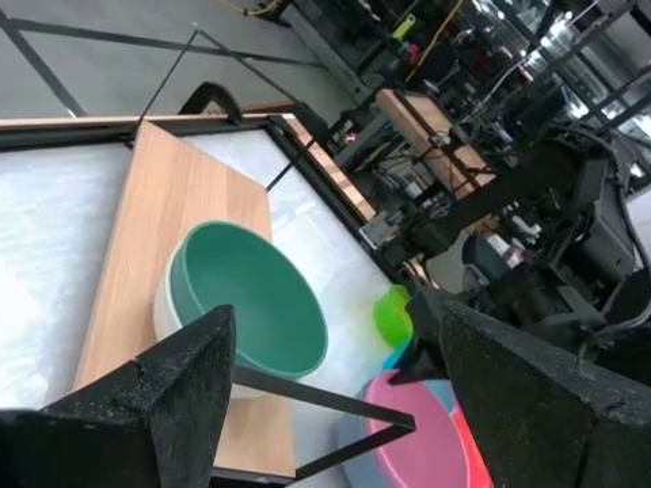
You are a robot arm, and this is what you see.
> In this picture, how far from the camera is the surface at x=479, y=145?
2.33 m
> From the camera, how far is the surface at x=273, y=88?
3.29 m
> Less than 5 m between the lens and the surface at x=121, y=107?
yes
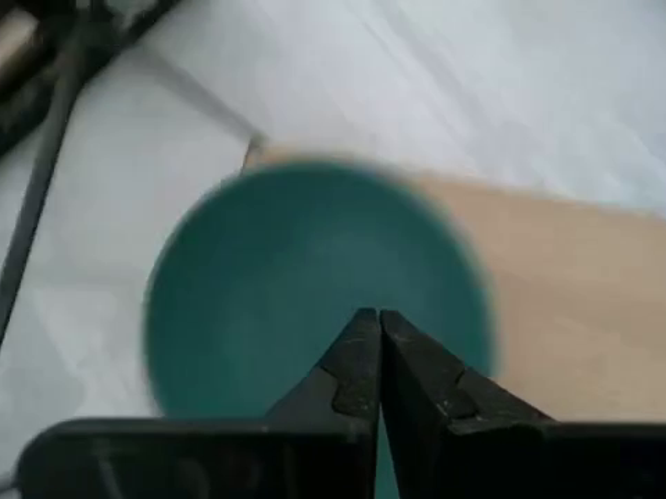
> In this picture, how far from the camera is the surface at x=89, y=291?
0.40 m
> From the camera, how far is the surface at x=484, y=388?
0.07 m
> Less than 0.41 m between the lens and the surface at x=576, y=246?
yes
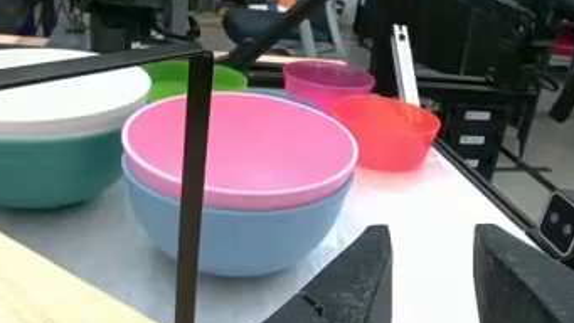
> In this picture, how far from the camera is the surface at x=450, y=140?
0.82 m
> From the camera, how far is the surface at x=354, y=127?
0.57 m
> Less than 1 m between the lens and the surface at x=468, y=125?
yes
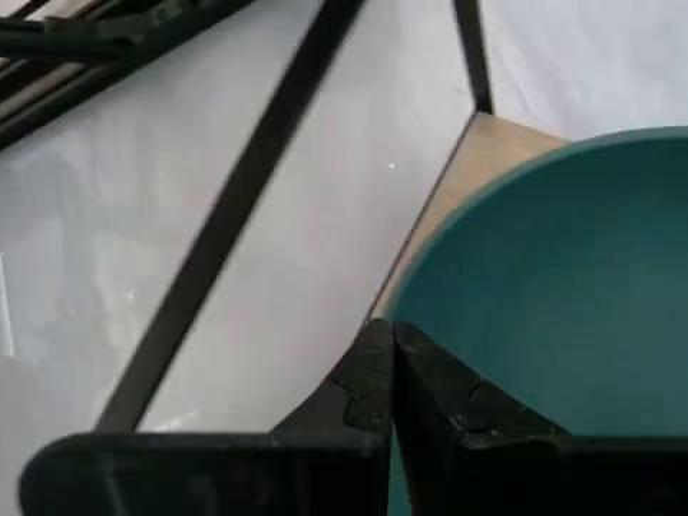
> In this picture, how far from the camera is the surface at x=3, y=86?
0.42 m
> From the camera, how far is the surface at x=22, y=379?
0.37 m
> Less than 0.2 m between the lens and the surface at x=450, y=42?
no
